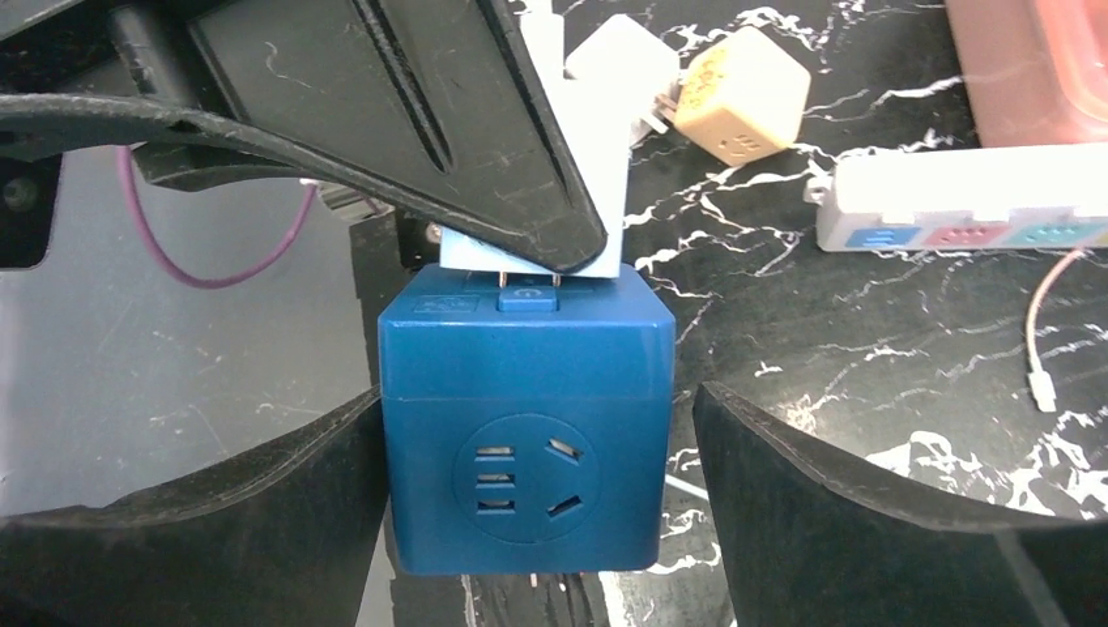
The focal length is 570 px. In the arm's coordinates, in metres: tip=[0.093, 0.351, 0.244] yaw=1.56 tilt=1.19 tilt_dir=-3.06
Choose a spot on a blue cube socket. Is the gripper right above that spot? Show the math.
Blue cube socket: at (528, 365)
Going straight down, the gripper lands at: (547, 391)
Offset right in the picture ≈ 0.006 m, after correcting for the viewing angle (in raw pixels, the point is left of the landing spot)
Offset up in the picture ≈ -0.002 m
Picture right, in the arm's axes = (cos(yaw), sin(yaw)) = (cos(1.56), sin(1.56)) = (0.011, 1.000)
Picture up, in the arm's axes = (-sin(yaw), cos(yaw)) = (-1.000, 0.011)
Move = offset right × picture right + offset up × picture up = 0.006 × (0.011, 1.000) + (-0.002) × (-1.000, 0.011) = (0.002, 0.006) m
Target = tip + move = (0.093, 0.351) + (0.002, 0.006) = (0.095, 0.357) m
Distance to move = √(0.002² + 0.006²) = 0.006 m
Lined up (within 0.02 m)? 0.006 < 0.02, so yes
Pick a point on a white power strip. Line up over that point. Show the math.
White power strip: at (987, 199)
Going straight down, the gripper lands at: (547, 391)
Offset right in the picture ≈ 0.188 m
Offset up in the picture ≈ 0.109 m
Picture right, in the arm's axes = (cos(yaw), sin(yaw)) = (cos(1.56), sin(1.56)) = (0.011, 1.000)
Picture up, in the arm's axes = (-sin(yaw), cos(yaw)) = (-1.000, 0.011)
Move = offset right × picture right + offset up × picture up = 0.188 × (0.011, 1.000) + 0.109 × (-1.000, 0.011) = (-0.107, 0.189) m
Target = tip + move = (0.093, 0.351) + (-0.107, 0.189) = (-0.014, 0.540) m
Distance to move = √((-0.107)² + 0.189²) = 0.217 m
Already lined up (within 0.02 m)? 0.217 ≥ 0.02, so no
